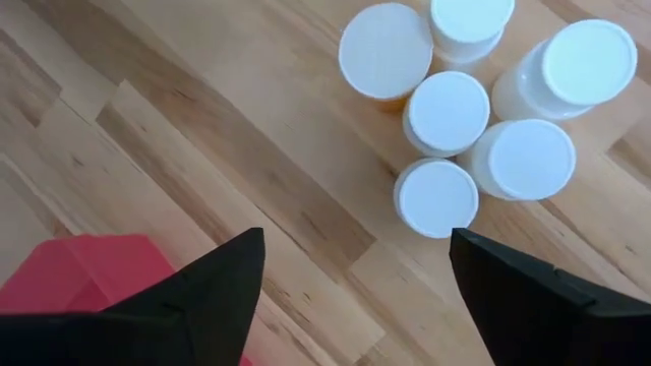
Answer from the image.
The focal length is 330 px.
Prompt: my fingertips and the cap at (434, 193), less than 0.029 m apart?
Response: Nope.

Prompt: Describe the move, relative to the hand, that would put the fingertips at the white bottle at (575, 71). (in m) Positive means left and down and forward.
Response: [-0.093, -0.051, 0.050]

